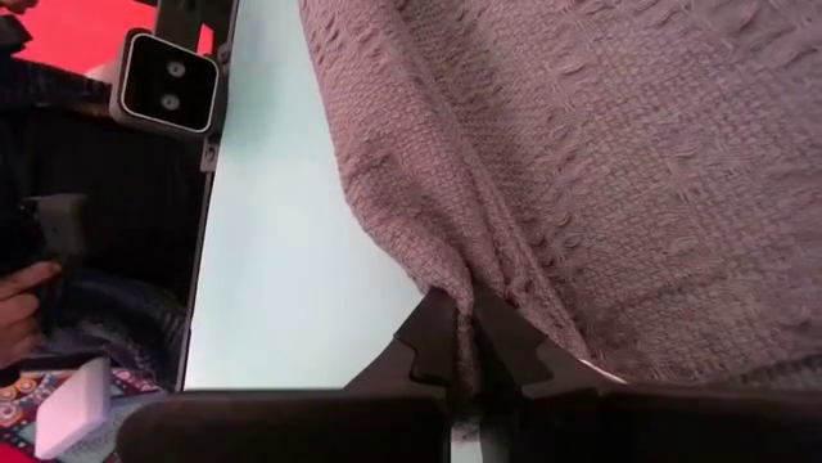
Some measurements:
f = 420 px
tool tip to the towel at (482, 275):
11 millimetres.
